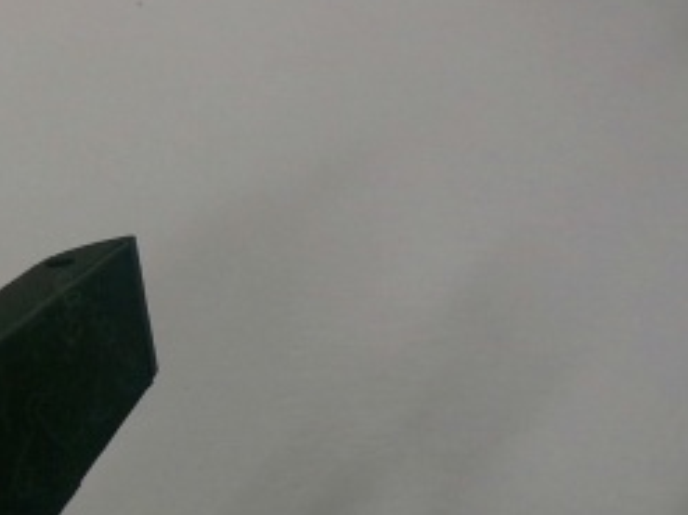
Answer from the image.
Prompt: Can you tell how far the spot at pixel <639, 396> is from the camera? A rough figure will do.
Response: 174 millimeters

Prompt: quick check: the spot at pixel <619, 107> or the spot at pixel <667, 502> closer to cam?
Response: the spot at pixel <667, 502>

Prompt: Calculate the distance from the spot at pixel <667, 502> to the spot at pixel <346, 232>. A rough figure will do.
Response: 130 millimeters

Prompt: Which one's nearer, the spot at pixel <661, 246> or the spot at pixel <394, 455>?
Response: the spot at pixel <394, 455>

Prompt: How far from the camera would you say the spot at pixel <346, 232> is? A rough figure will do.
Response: 213 millimeters

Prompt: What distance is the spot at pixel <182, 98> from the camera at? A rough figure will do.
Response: 254 millimeters

